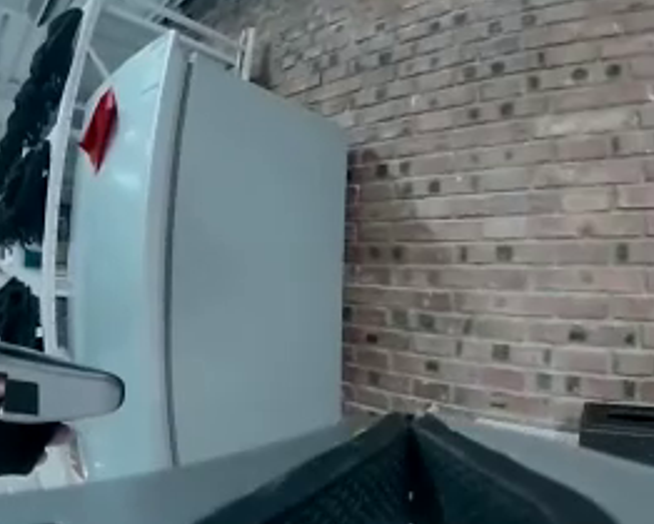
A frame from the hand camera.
Find the depth of the spot at pixel (375, 245). Answer in inches.
~41 in
depth of the spot at pixel (642, 66)
Answer in inches.
~22 in
I want the one farther from the camera, the spot at pixel (445, 101) or the spot at pixel (330, 48).
The spot at pixel (330, 48)
I need the actual distance from the spot at pixel (185, 445) to the spot at pixel (445, 101), not the on-screen one. Answer in inches.
~38 in
Say the depth of the spot at pixel (435, 487). Answer in inches.
~4 in
